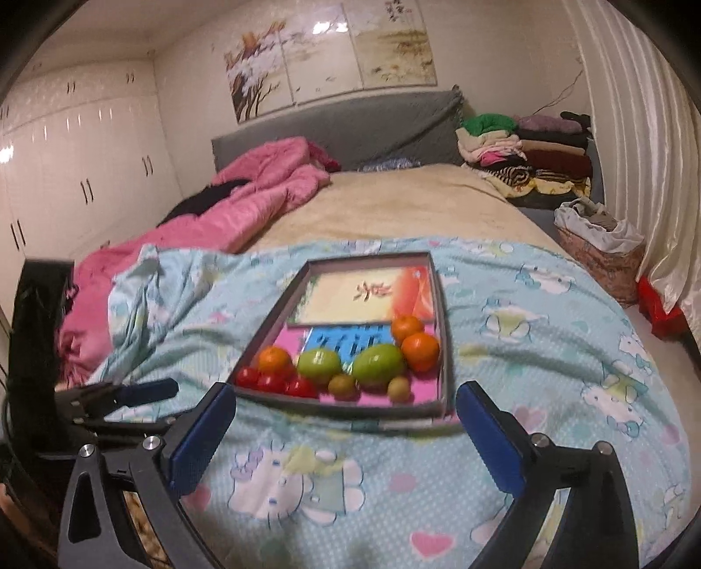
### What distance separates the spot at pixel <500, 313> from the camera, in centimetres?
The depth is 29.4 centimetres.

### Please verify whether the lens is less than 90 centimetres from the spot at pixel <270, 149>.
no

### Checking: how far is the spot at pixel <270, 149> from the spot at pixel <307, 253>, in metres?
I'd say 1.499 metres.

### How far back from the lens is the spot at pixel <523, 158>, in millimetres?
Roughly 1136 millimetres.

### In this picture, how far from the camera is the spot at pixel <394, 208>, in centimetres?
The spot at pixel <394, 208> sits about 80.2 centimetres away.

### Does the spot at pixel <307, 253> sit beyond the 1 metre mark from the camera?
no

